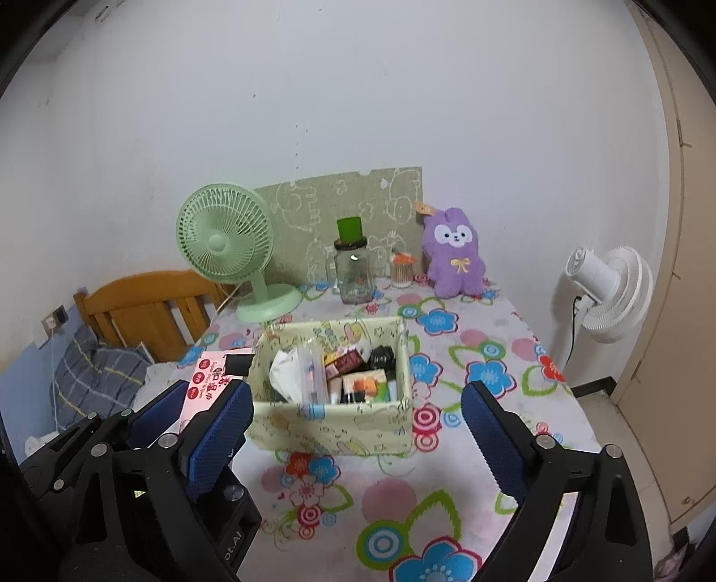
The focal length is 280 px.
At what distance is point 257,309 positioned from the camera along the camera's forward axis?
619 mm

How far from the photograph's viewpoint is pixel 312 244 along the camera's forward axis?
70.5 cm

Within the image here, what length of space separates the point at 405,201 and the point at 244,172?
16.50 inches

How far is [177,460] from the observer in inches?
2.41

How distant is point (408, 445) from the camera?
271mm

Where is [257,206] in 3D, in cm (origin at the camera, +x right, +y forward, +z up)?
(-18.2, 46.4, 18.7)

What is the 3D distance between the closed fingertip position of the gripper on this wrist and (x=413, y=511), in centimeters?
20.2

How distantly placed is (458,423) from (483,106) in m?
0.693

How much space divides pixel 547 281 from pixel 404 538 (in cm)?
81.1

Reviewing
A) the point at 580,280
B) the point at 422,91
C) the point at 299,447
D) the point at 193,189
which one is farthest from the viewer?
the point at 193,189

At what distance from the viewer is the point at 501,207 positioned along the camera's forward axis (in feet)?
2.039

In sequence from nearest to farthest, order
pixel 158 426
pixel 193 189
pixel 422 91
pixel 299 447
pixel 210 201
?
pixel 158 426 → pixel 299 447 → pixel 210 201 → pixel 422 91 → pixel 193 189

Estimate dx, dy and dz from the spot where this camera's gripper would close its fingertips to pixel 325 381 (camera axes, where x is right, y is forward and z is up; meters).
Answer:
(-0.038, 0.189, -0.051)

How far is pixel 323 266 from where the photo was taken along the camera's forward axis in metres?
0.732

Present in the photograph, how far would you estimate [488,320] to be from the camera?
49.2 centimetres

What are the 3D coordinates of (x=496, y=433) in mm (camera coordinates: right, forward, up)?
(48, 78, -43)

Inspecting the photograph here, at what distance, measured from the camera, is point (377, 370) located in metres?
0.344

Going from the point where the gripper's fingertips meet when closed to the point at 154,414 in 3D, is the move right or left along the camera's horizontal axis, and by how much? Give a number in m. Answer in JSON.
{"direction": "left", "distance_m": 0.105}

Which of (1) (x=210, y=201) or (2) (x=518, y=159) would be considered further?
(2) (x=518, y=159)

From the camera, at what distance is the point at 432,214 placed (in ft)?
2.035

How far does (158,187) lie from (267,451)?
79.0cm

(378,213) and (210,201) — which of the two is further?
(378,213)

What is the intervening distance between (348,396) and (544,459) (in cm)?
27.4

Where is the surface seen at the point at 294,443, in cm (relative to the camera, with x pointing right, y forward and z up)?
(-7.0, 28.4, -15.6)

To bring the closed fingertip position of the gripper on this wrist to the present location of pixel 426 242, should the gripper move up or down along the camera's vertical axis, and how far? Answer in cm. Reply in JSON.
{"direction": "up", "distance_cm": 18.6}

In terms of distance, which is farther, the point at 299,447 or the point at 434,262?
the point at 434,262

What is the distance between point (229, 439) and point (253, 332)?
20.03 inches
